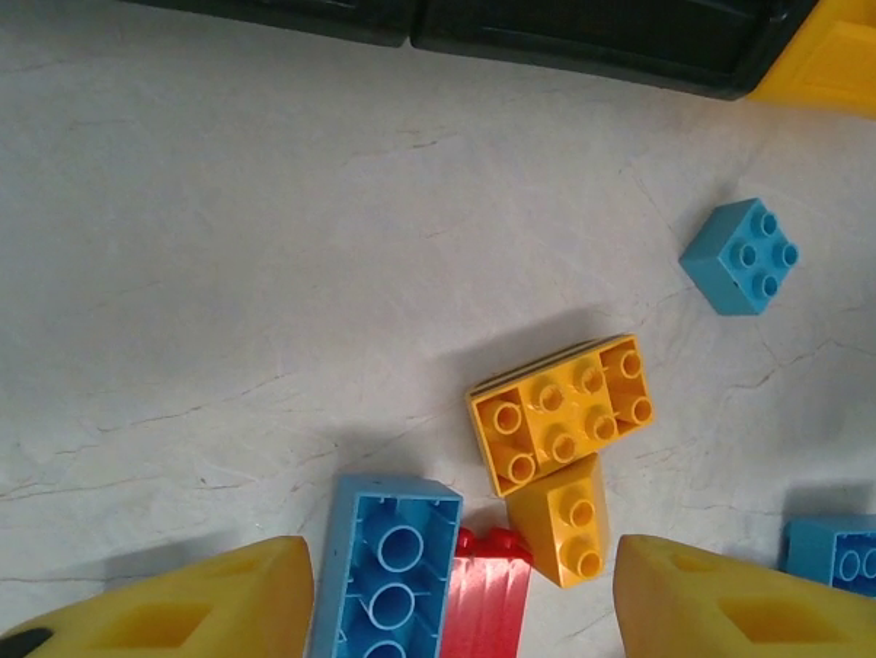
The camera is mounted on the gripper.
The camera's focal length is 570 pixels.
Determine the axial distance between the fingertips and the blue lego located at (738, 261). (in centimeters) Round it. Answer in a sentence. The fingertips would draw level with the blue lego located at (738, 261) after a forward move of 13 cm.
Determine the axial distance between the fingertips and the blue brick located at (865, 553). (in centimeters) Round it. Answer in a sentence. The fingertips would draw level with the blue brick located at (865, 553) after a forward move of 11 cm.
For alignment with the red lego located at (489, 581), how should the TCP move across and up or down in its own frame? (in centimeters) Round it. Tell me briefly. It's 1 cm right and 7 cm down.
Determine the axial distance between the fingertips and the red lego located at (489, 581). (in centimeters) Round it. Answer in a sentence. The fingertips would draw level with the red lego located at (489, 581) after a forward move of 6 cm.
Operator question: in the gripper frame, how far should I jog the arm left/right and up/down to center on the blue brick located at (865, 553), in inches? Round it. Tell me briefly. Move 7 in right and 4 in down.
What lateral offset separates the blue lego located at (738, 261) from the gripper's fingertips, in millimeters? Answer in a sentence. The left/right displacement of the blue lego located at (738, 261) relative to the tool tip is 100 mm right.
